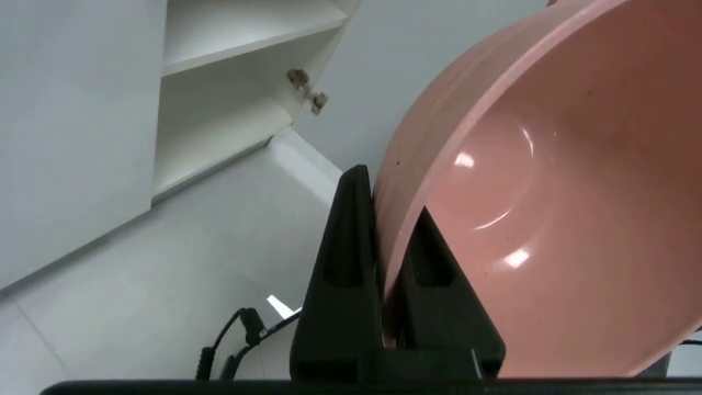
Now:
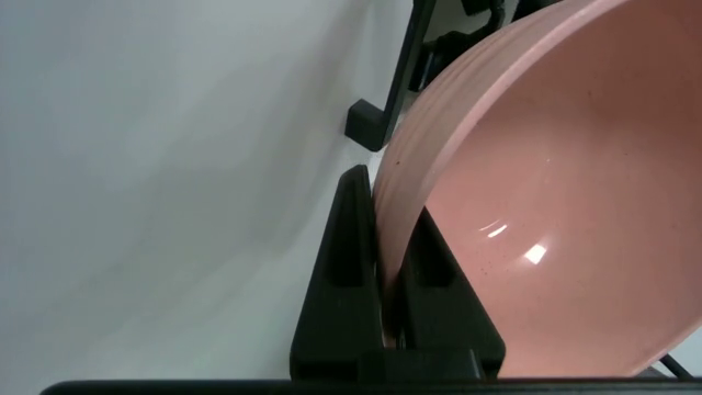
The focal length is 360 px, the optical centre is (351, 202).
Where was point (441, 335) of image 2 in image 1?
on the gripper
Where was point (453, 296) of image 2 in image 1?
on the gripper
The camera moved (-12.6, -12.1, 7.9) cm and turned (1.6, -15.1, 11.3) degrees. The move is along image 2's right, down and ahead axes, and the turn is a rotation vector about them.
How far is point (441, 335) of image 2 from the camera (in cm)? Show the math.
Match in image 1: it moves with the camera, so can't triangulate
Estimated depth: about 6.7 cm
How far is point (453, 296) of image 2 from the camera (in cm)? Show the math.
Match in image 1: it moves with the camera, so can't triangulate
Estimated depth: about 7.5 cm
